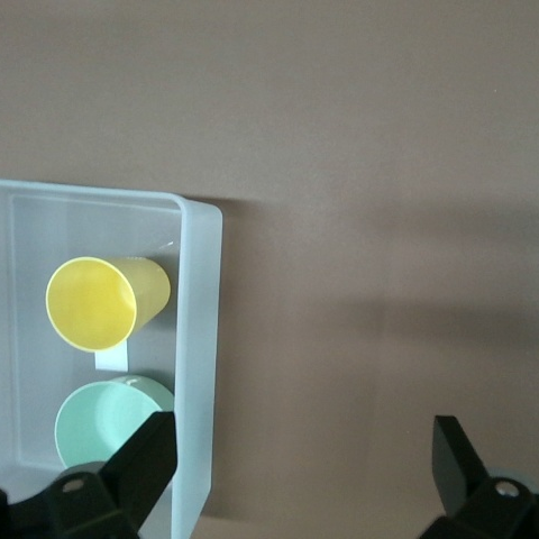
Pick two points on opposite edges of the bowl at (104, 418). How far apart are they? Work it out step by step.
Physical span ≈ 11.0 cm
Edges: (57, 451), (151, 379)
Span in pixels = √((151 − 57)² + (451 − 379)²) = 118 px
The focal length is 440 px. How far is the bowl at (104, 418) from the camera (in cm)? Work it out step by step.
Distance from the camera = focal length × physical span / span in pixels = 440 × 11.0 / 118 = 41.0 cm
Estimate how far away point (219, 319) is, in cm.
42.7
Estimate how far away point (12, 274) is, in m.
0.441
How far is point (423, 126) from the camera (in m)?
0.381
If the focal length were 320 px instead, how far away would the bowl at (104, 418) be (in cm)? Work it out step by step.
Distance from the camera = focal length × physical span / span in pixels = 320 × 11.0 / 118 = 29.8 cm
